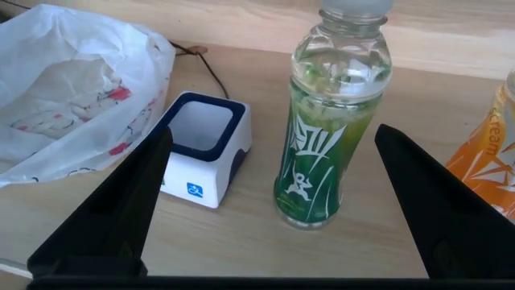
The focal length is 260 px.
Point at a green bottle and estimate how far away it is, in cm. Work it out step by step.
Location: (330, 138)
Edge pixels: (289, 106), (371, 117)
Apparent size = sqrt((371 - 289)^2 + (117 - 106)^2) = 83 px
True size ≈ 5.7 cm
Distance = focal length * true size / apparent size = 260 * 5.7 / 83 = 17.9 cm
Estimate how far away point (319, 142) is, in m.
0.193
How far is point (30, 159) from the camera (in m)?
0.293
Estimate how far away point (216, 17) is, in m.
0.563
